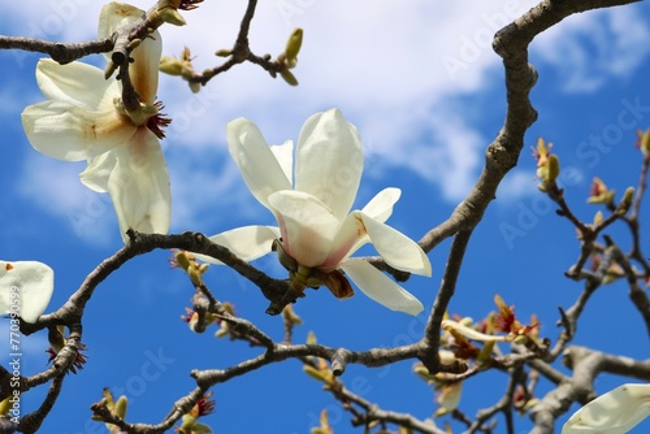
From the image, the width of the curved petal located at x=141, y=186 is estimated at 3 cm.
In real life, the flower center located at x=144, y=116 is about 3 cm long.
From one end to the other, the opening flower located at x=321, y=211 is roughly 14 cm.
The vector from the curved petal located at x=141, y=186 to the flower center located at x=144, y=116 has a length of 4 cm.
